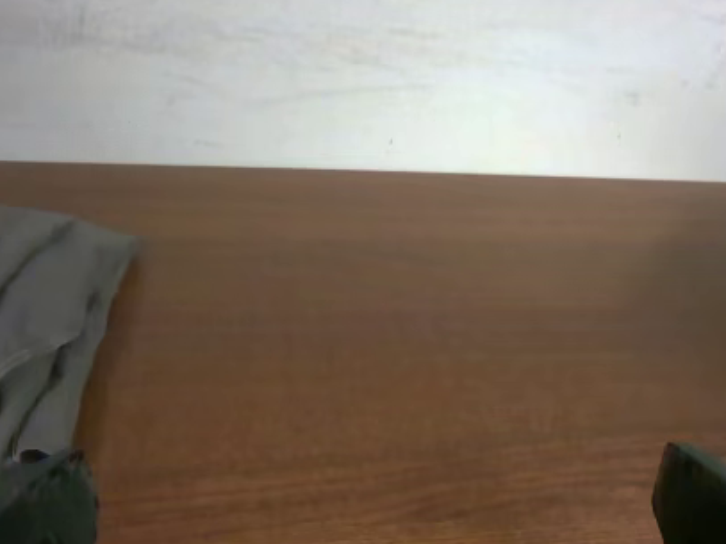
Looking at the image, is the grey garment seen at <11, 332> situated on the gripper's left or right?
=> I'd say left.
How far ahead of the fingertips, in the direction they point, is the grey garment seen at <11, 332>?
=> 179 mm in the pointing direction.
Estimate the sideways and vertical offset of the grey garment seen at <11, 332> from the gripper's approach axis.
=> You'd move 188 mm to the left and 85 mm down.
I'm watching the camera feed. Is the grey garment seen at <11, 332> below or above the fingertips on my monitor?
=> In the 2D image, the grey garment seen at <11, 332> is above the fingertips.
